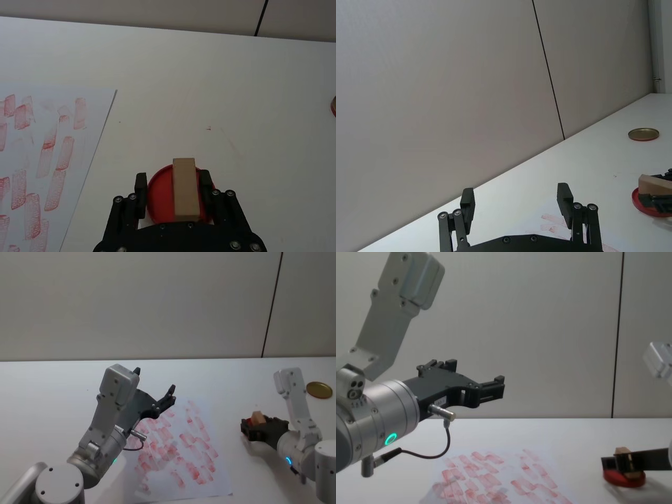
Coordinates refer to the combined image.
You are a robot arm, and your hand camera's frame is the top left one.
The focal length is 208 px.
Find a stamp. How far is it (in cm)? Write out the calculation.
Position in the image: (185, 189)
Edges: (173, 190), (197, 188)
Span in pixels = sqrt((197 - 173)^2 + (190 - 188)^2) = 24 px
Real span ≈ 1.8 cm
Depth = focal length * real span / span in pixels = 208 * 1.8 / 24 = 15.6 cm
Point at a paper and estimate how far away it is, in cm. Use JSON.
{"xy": [47, 158], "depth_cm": 22.1}
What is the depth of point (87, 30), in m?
0.359
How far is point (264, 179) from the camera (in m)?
0.199
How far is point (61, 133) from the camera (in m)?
0.238
